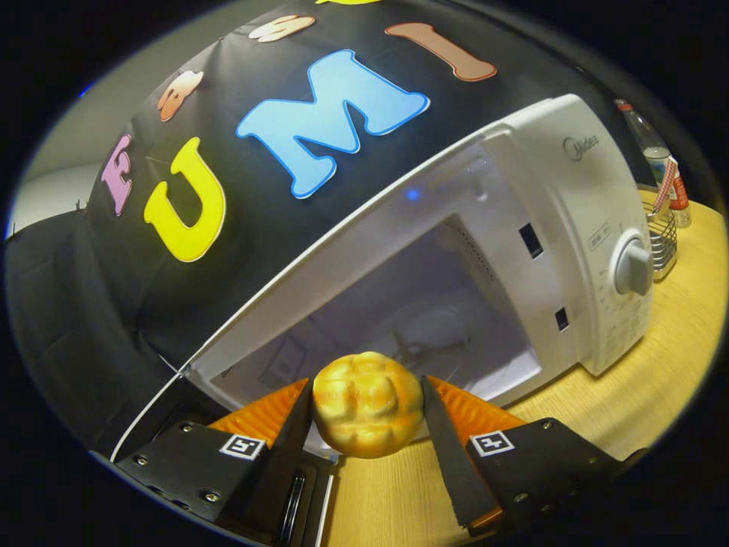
From where the camera stands, is the round bun near (367, 404) or point (512, 355) closer?
=> round bun near (367, 404)
Tell me how much more distant point (321, 143) is than point (503, 403). Measure in cm. Number only.
=> 24.7
closer to camera: point (222, 290) or point (425, 153)?
=> point (425, 153)
I need to know which of point (195, 378) and point (229, 207) is farther from the camera.
=> point (229, 207)
Now find how far point (229, 207) is from the round bun near (367, 404). Measure in cm. Number only.
=> 54.2
